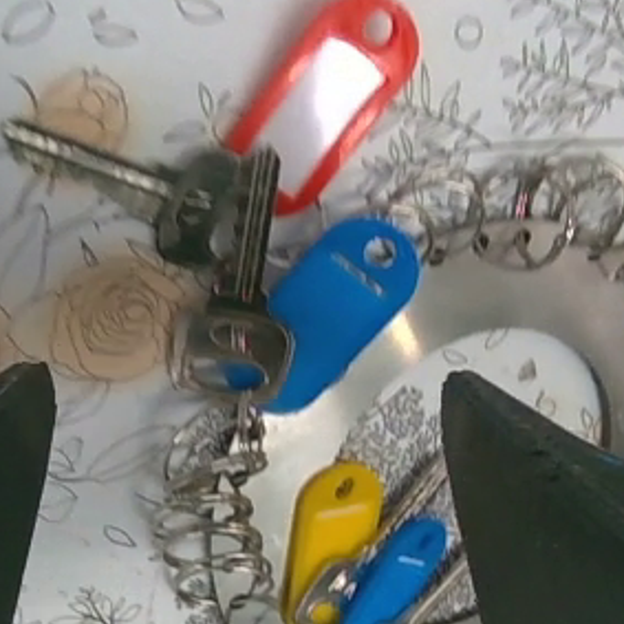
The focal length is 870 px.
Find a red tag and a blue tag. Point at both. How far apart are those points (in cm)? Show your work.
Red tag: pixel (353, 56), depth ~ 17.0 cm
Blue tag: pixel (360, 274), depth ~ 16.9 cm
Offset across the image ~ 4.3 cm
Depth offset = 17.0 - 16.9 = 0.1 cm
Distance = sqrt(offset across the image**2 + depth offset**2) = sqrt(4.3**2 + 0.1**2) = 4.3 cm
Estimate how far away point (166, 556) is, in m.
0.195
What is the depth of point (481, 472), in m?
0.123
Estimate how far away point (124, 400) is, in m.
0.179
